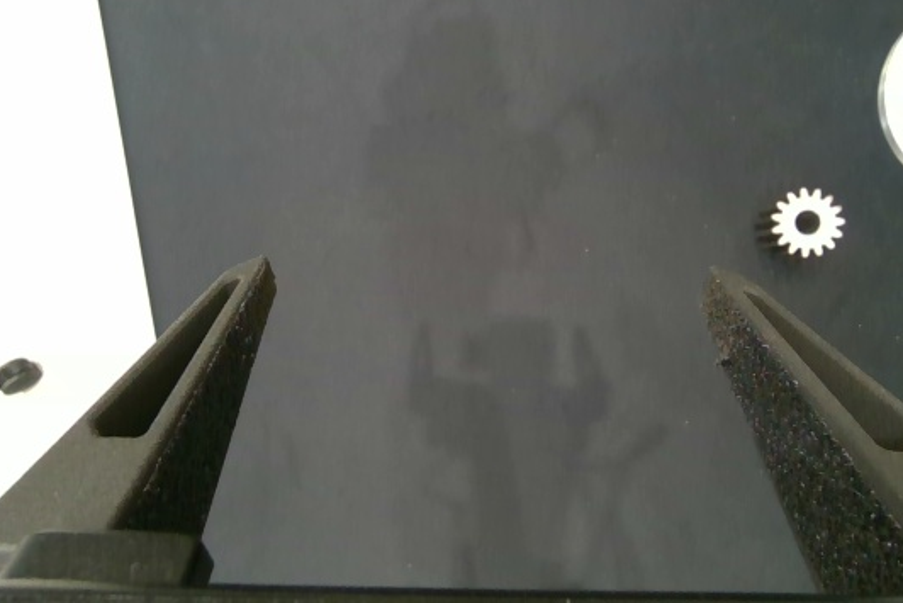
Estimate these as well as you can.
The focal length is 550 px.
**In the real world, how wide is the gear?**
Just about 4.0 centimetres.

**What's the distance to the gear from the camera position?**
Roughly 34.6 centimetres from the viewpoint.

